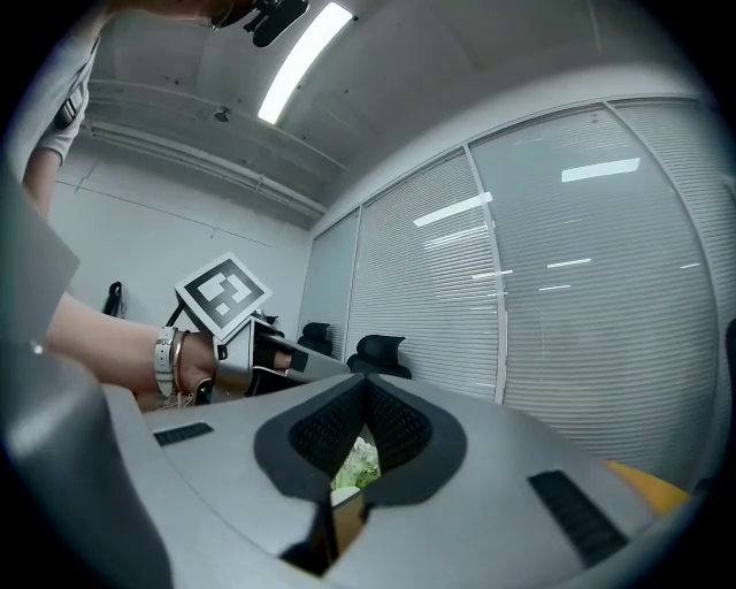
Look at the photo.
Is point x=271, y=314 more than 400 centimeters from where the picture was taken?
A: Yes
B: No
B
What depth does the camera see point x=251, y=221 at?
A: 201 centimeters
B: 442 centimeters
A
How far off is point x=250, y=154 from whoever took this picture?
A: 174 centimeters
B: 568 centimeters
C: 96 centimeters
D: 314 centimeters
A
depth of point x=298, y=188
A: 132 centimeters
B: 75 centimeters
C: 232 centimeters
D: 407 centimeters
C
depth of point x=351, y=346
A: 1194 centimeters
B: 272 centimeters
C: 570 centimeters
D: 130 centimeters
D
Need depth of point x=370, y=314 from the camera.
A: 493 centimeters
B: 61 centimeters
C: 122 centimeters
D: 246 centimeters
C
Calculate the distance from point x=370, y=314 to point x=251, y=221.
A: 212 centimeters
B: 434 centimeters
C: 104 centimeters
A
